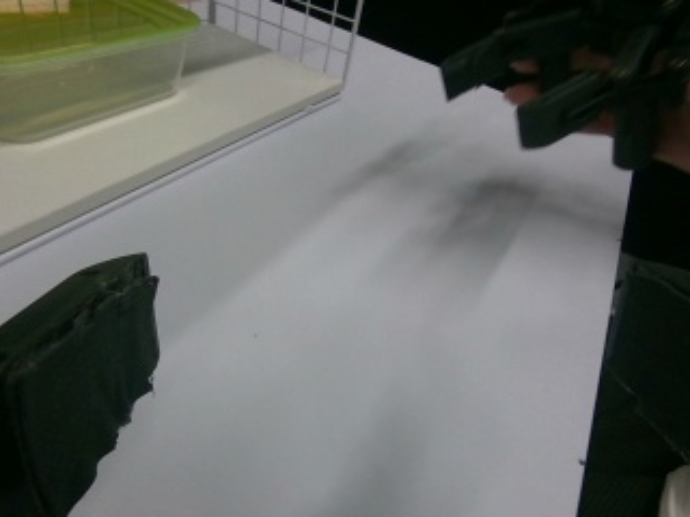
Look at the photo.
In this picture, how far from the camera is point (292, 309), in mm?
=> ~220 mm.
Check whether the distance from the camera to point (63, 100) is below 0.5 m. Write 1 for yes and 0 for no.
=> 1
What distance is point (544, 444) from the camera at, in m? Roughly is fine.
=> ~0.19 m.
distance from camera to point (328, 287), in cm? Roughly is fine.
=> ~24 cm.
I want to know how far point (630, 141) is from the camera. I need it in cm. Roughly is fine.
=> ~30 cm.
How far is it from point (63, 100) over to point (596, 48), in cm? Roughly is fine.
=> ~30 cm.
